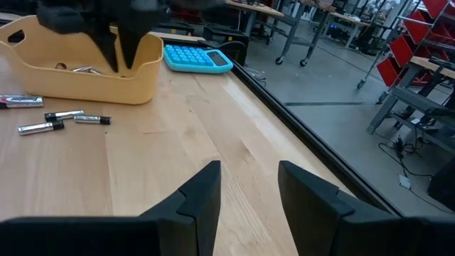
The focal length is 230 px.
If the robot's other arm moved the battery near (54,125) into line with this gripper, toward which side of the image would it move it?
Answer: right
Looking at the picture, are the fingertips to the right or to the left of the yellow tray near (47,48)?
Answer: right
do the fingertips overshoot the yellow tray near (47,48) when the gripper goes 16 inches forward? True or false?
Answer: True.
